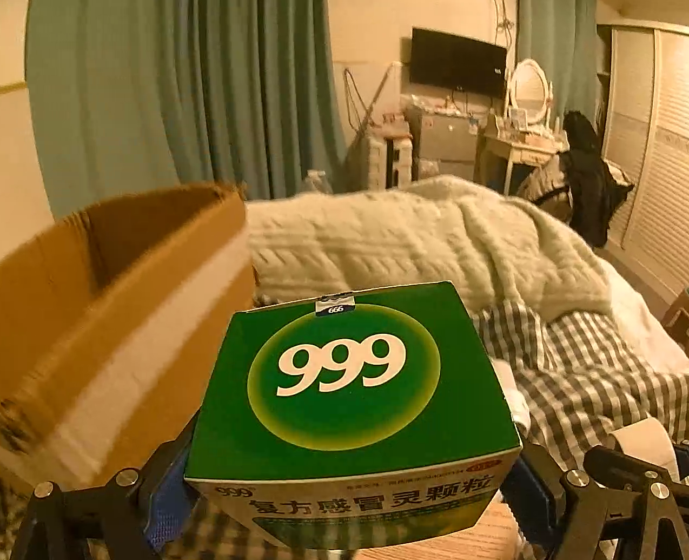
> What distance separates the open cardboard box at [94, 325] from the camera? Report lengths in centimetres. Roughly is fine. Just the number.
11
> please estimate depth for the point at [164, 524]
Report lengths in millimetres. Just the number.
58
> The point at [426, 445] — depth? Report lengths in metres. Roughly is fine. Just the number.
0.07
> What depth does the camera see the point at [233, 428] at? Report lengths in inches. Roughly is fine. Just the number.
3
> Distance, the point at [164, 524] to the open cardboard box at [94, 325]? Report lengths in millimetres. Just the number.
86
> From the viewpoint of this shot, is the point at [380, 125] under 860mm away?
No
